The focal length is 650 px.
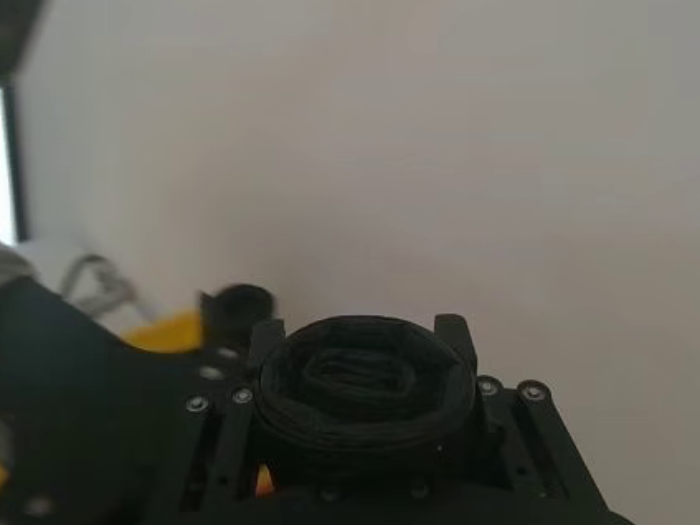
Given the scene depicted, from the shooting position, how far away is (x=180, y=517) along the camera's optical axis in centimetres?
11.1

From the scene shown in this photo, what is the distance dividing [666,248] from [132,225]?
507mm

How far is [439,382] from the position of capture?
0.14 meters

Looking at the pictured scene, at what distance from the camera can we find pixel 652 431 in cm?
28.2

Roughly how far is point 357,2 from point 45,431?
0.27m

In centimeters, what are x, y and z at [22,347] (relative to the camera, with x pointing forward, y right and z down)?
(19.3, -9.8, 2.5)

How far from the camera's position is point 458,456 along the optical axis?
5.08 inches

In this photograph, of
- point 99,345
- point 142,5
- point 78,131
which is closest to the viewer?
point 99,345

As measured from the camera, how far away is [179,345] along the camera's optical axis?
53.5cm

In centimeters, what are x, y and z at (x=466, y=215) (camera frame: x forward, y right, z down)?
(32.8, 5.9, -2.4)

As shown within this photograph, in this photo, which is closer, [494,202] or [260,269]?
[494,202]

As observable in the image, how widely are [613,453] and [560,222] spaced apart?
107 millimetres

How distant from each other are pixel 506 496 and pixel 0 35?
160mm

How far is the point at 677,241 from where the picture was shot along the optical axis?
0.26 meters

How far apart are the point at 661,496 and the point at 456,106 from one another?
19.8 cm

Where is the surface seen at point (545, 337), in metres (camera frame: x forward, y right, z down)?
(0.310, 0.092, 0.035)

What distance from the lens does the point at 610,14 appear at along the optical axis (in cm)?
25.3

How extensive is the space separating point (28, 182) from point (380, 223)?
2.117ft

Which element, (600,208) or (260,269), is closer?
(600,208)

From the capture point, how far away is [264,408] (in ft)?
0.45

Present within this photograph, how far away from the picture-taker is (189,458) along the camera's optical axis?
0.428ft

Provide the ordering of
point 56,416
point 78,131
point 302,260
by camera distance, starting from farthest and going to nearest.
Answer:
point 78,131, point 302,260, point 56,416

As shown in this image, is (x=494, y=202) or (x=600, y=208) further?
(x=494, y=202)
